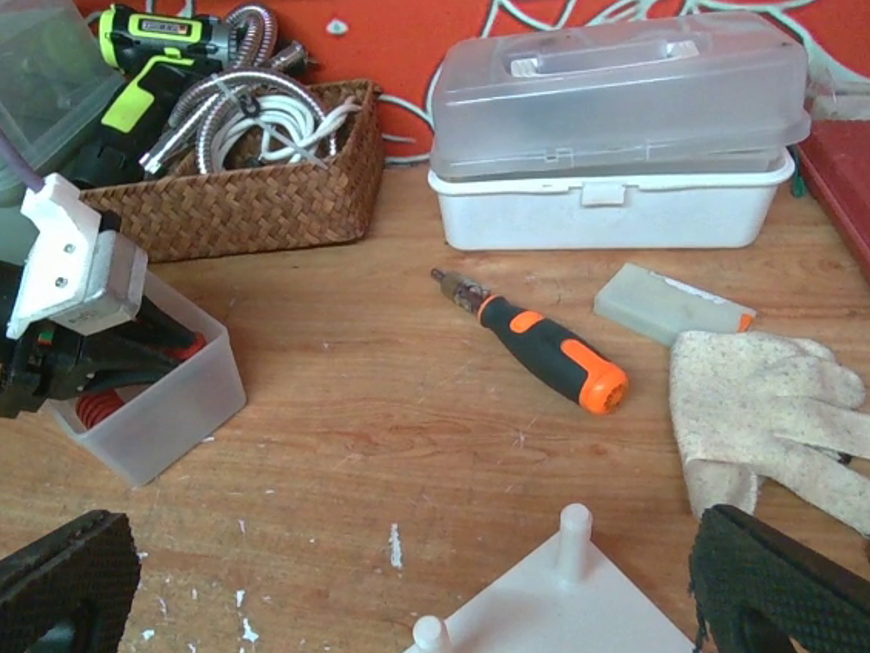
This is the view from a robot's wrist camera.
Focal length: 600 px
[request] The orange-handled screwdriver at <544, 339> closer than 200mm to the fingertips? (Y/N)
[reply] N
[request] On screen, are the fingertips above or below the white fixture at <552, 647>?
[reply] Above
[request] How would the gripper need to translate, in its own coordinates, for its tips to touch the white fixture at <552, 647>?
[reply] Right: 65mm, then down: 185mm, then forward: 112mm
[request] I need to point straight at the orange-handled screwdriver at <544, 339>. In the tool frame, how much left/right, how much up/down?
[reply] Right: 83mm, then down: 109mm
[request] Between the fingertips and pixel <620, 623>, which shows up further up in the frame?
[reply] The fingertips
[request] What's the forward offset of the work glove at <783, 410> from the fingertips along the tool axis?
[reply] 218mm
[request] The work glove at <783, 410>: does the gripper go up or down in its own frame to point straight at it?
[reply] Down
